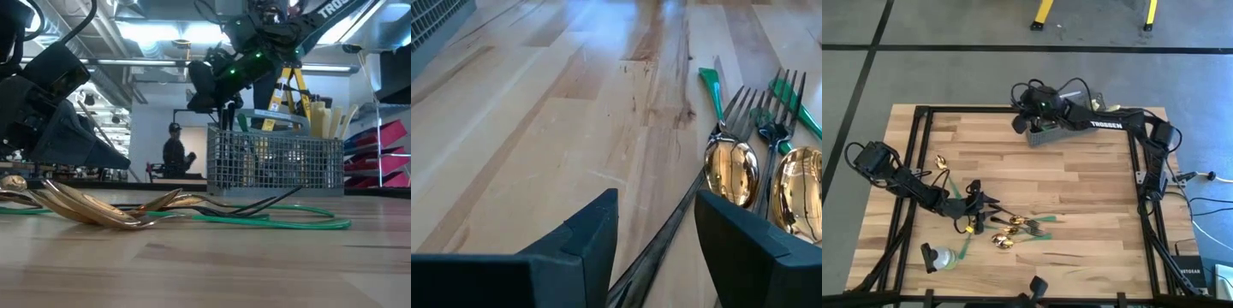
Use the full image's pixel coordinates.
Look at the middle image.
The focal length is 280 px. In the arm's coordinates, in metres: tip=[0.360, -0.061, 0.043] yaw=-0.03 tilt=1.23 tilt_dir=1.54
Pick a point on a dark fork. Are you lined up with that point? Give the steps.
Dark fork: pixel (668, 231)
Spot straight below the gripper: (646, 263)
Gap right in the image ~ 0.013 m
Gap up in the image ~ 0.018 m
Image right, in the arm's axes = (cos(yaw), sin(yaw)) = (cos(-0.03), sin(-0.03)) = (1.000, -0.030)
Image up, in the arm's axes = (-sin(yaw), cos(yaw)) = (0.030, 1.000)
Move = gap right * image right + gap up * image up = 0.013 * (1.000, -0.030) + 0.018 * (0.030, 1.000) = (0.014, 0.018) m
Target = tip + move = (0.360, -0.061) + (0.014, 0.018) = (0.374, -0.043) m
Distance to move = sqrt(0.014**2 + 0.018**2) = 0.023 m
Lined up (within 0.02 m)? 0.023 >= 0.02, so no
